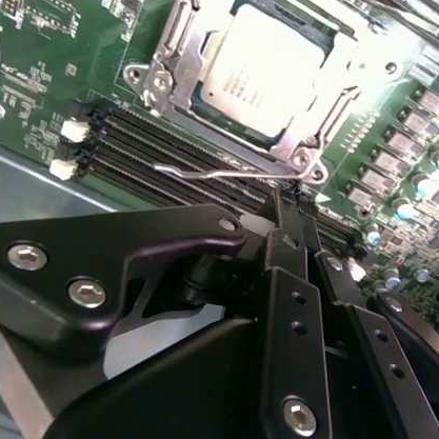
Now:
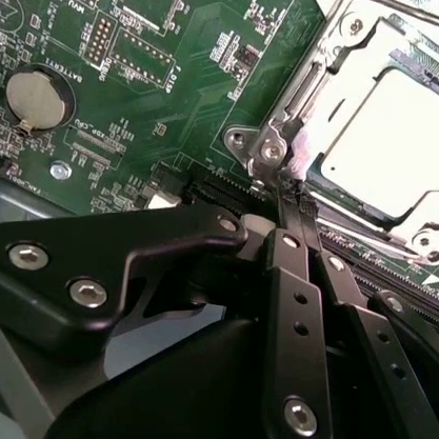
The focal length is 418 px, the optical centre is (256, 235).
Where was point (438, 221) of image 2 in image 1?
[312, 140]
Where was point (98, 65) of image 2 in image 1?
[14, 16]
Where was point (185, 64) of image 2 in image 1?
[83, 12]
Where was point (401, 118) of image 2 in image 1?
[259, 46]
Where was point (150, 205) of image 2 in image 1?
[61, 130]
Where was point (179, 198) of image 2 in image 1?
[88, 125]
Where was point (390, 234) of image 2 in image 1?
[272, 154]
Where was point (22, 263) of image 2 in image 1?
on the gripper
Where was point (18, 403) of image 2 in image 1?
on the gripper
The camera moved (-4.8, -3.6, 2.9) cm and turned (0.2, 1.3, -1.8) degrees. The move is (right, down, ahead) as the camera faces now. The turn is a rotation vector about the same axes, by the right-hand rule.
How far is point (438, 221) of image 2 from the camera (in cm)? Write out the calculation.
Match in image 1: (312, 140)
Lens distortion: small
Without the rotation = (312, 140) rotated by (-0.2, -1.3, 1.8) degrees = (305, 143)
Shift in x = 305 − 438 = -133 px
Pixels from centre = 305 − 256 = 49 px
Depth = (focal length × move right − pixels from centre × move ahead) / shift = (418 × (-4.8) − 49 × 2.9) / (-133) = (-2006.4 − 142.1) / (-133) = -2148.5 / (-133) = 16.2 cm
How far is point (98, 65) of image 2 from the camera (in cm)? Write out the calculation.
Match in image 1: (14, 16)
Lens distortion: small
Without the rotation = (14, 16) rotated by (-0.2, -1.3, 1.8) degrees = (9, 7)
Shift in x = 9 − 98 = -89 px
Pixels from centre = 9 − 256 = -247 px
Depth = (focal length × move right − pixels from centre × move ahead) / shift = (418 × (-4.8) − (-247) × 2.9) / (-89) = (-2006.4 − (-716.3)) / (-89) = -1290.1 / (-89) = 14.5 cm
